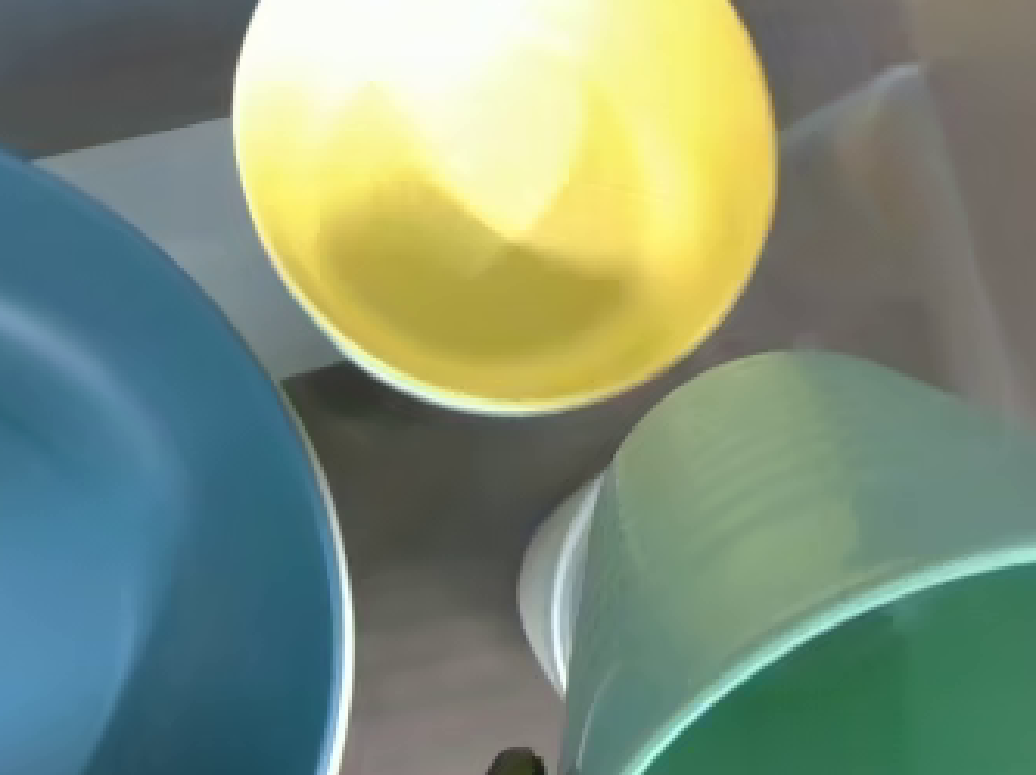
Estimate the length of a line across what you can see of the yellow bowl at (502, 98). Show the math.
Physical size ≈ 12.1 cm
Opposite edges: (238, 147), (773, 147)
Size in pixels = 773 - 238 = 535 px
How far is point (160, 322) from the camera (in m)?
0.211
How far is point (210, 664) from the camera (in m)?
0.229
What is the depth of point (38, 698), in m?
0.229
